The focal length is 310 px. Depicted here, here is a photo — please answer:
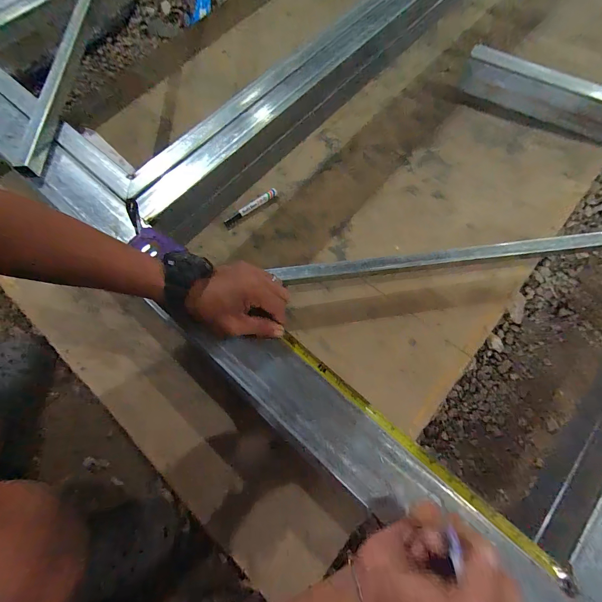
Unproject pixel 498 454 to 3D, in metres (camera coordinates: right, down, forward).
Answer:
(0.331, 0.258, 0.519)

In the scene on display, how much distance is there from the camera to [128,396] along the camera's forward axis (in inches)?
22.33

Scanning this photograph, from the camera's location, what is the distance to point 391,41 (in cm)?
64.6

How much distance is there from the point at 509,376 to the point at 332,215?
1.514 feet

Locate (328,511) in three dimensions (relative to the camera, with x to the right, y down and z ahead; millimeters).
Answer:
(41, 317, 466)

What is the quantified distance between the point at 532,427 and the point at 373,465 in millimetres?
373

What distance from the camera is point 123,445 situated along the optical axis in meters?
0.57

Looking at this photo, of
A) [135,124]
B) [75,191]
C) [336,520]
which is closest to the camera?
[336,520]

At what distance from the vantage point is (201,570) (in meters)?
0.48

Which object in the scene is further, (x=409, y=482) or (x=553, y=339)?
(x=553, y=339)

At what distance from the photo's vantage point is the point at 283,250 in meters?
0.66

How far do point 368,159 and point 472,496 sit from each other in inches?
26.06

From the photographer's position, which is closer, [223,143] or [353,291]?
[223,143]

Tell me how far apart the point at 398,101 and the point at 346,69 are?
0.864ft

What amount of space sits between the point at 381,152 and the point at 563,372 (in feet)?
1.90

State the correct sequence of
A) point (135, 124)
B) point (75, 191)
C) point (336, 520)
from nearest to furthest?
point (336, 520)
point (75, 191)
point (135, 124)

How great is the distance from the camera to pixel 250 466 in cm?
50.2

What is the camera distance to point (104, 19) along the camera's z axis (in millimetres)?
938

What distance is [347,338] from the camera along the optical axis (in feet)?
1.89

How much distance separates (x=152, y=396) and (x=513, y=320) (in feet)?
2.26

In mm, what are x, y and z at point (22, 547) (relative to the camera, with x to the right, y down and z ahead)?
(-161, 143, 180)

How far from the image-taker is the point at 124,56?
3.161 feet

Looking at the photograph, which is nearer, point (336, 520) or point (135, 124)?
point (336, 520)
